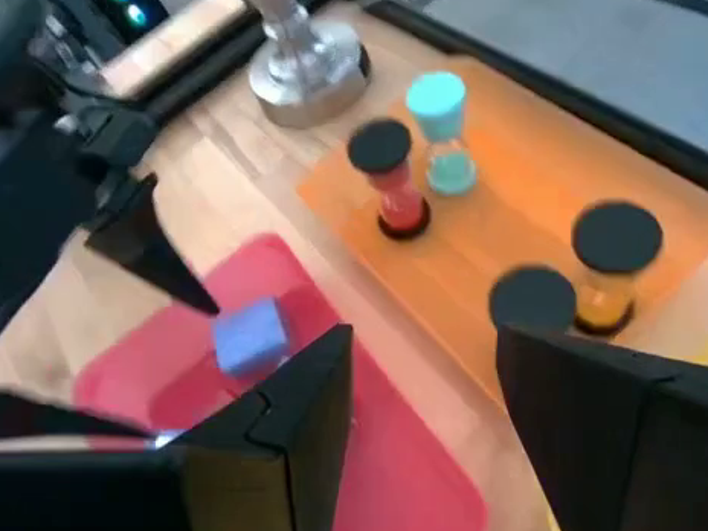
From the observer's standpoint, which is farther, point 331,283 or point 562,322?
point 331,283

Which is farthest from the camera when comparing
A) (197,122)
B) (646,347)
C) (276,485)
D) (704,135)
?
(704,135)

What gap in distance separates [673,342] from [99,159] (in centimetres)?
35.4

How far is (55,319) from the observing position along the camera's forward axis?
500 millimetres

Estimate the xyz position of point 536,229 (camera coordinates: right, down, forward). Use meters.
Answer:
(0.147, -0.029, 0.389)

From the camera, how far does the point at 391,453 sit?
1.119 feet

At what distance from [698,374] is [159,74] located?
26.48 inches

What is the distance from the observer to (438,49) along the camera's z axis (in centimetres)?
52.8

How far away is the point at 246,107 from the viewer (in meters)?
0.574

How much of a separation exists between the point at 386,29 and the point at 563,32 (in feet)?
4.410

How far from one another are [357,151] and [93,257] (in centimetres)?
33.2

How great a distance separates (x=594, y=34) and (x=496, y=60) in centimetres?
139.7

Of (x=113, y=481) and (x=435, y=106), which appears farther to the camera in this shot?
(x=435, y=106)

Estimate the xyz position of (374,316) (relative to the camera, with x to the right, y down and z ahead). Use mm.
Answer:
(17, 41, 397)

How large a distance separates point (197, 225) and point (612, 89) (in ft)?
4.622

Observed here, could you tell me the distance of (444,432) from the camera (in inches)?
13.35

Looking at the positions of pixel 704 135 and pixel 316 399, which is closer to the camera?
pixel 316 399

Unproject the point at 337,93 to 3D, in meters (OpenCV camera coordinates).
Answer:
(-0.016, -0.175, 0.507)

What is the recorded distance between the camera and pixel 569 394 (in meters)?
0.072

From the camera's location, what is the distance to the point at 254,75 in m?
0.535

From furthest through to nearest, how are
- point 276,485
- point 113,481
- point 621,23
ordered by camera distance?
point 621,23, point 276,485, point 113,481

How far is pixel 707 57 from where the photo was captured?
4.562 ft

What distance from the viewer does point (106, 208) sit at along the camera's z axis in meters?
0.229
